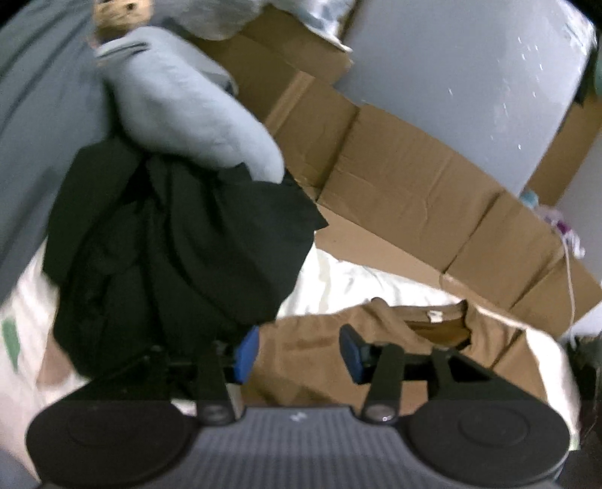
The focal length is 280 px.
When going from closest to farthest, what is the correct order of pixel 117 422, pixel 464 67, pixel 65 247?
pixel 117 422 < pixel 65 247 < pixel 464 67

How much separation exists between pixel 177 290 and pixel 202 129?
14.3 centimetres

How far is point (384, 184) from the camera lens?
45.4 cm

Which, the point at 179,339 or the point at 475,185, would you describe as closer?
the point at 179,339

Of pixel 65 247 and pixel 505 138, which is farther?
pixel 505 138

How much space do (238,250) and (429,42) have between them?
442 millimetres

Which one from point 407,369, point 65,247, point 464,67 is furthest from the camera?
point 464,67

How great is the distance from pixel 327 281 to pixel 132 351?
0.23 metres

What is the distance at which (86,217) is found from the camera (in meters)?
0.19

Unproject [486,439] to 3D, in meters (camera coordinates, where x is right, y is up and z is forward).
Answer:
(0.041, -0.038, 0.040)

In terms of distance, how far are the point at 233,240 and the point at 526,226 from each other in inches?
20.29

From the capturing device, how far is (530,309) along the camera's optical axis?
46.8 cm

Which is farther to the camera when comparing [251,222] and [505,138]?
[505,138]

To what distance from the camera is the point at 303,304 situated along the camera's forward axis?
29.2cm

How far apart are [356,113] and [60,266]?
0.45m

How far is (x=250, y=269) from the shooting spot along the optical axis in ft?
0.75

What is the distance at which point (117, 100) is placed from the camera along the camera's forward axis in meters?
0.19

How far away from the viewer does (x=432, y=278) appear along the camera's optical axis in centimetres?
48.5

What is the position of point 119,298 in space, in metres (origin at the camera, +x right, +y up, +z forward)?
(-0.145, -0.029, 0.193)

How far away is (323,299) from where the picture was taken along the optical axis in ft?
1.05

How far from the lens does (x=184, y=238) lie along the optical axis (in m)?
0.22

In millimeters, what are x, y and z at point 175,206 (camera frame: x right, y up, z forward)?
(-106, 50, 221)

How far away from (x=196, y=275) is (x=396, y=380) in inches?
7.16
